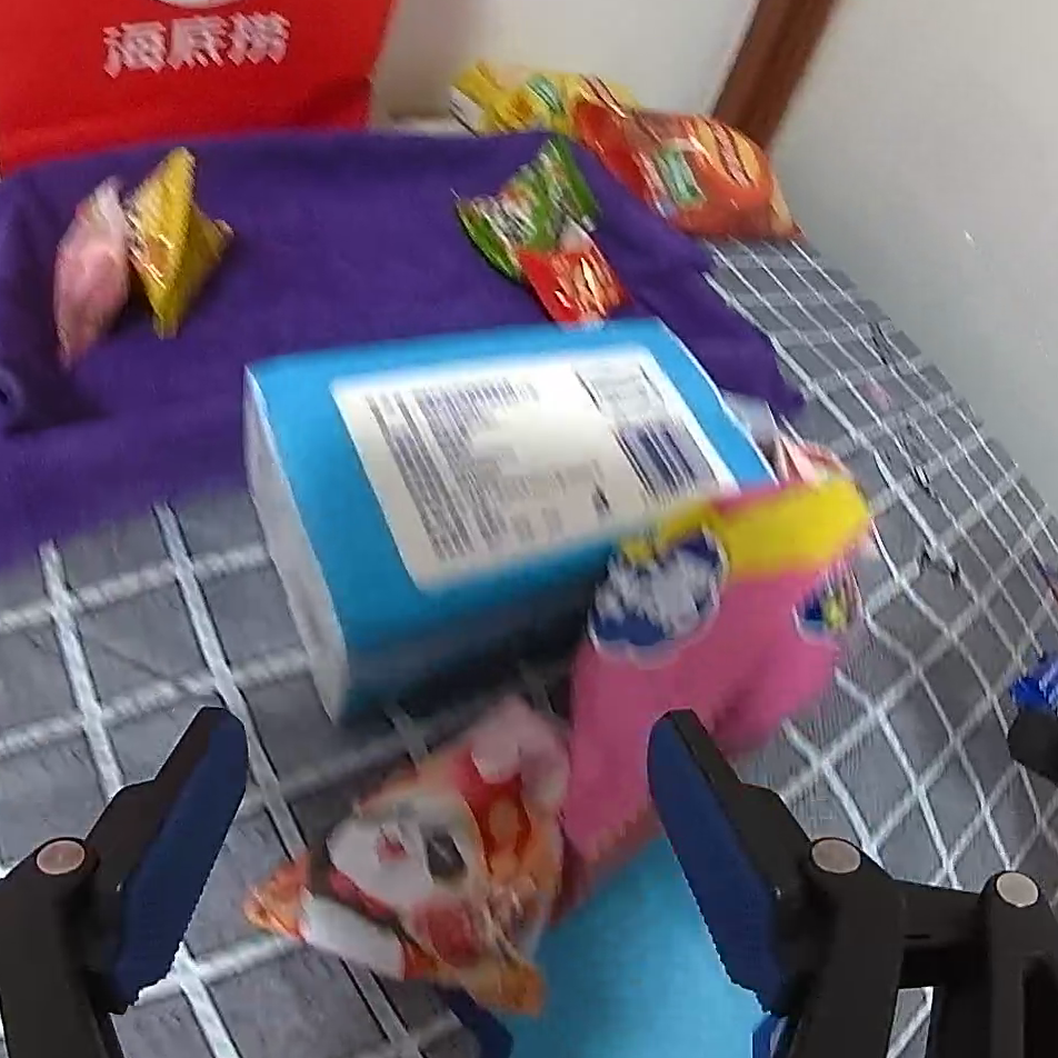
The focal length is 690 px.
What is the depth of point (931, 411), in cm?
38.7
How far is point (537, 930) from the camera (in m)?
0.129
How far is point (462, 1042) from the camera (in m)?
0.141
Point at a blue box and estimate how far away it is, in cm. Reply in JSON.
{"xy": [449, 495], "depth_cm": 17.2}
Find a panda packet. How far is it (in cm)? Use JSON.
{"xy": [437, 880], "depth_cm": 13.7}
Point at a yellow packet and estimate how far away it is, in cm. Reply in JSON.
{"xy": [178, 243], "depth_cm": 23.1}
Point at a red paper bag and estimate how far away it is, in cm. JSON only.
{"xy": [202, 12], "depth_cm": 25.0}
